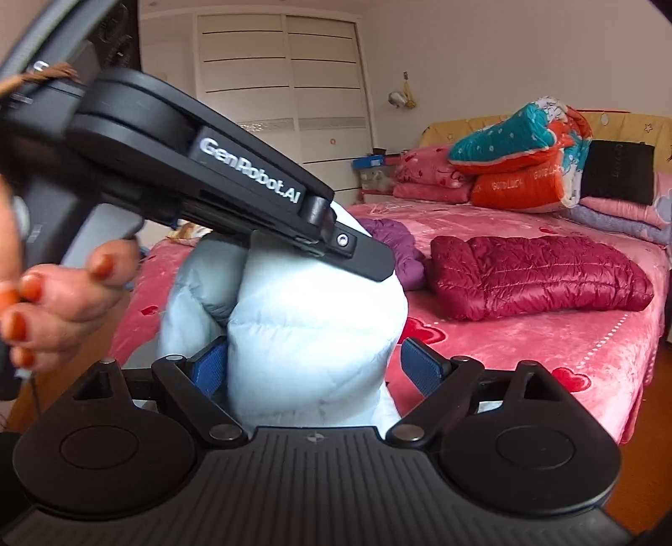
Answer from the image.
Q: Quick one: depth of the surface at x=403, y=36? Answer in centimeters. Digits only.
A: 189
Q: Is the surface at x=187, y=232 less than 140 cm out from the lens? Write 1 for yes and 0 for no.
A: 1
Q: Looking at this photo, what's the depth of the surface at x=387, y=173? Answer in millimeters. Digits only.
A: 2308
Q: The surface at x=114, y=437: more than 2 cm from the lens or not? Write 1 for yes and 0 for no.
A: 1
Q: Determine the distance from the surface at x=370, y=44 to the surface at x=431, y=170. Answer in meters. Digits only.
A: 1.67
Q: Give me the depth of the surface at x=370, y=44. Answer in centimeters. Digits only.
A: 223
